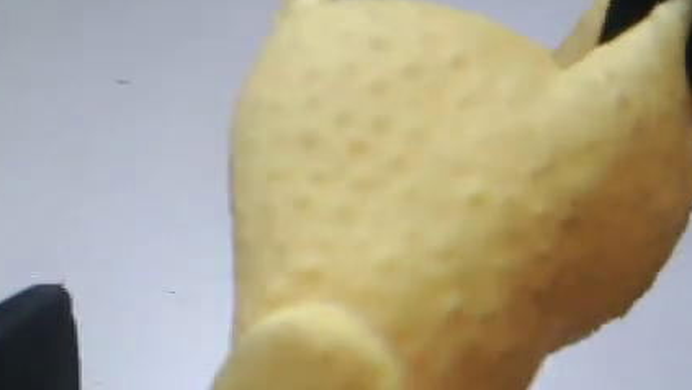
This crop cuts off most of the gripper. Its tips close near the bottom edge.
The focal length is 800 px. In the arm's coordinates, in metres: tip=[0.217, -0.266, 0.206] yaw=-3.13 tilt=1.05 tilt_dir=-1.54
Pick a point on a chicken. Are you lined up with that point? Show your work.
Chicken: at (447, 212)
Going straight down, the gripper lands at: (405, 371)
Gap right in the picture ≈ 0.006 m
Gap up in the picture ≈ 0.009 m
Picture right, in the arm's axes = (cos(yaw), sin(yaw)) = (cos(-3.13), sin(-3.13)) = (-1.000, -0.012)
Picture up, in the arm's axes = (-sin(yaw), cos(yaw)) = (0.012, -1.000)
Move = gap right × picture right + gap up × picture up = 0.006 × (-1.000, -0.012) + 0.009 × (0.012, -1.000) = (-0.006, -0.009) m
New position = tip + move = (0.217, -0.266) + (-0.006, -0.009) = (0.211, -0.275) m
Length of the move = √((-0.006)² + (-0.009)²) = 0.011 m
Lined up (within 0.02 m)? 0.011 < 0.02, so yes
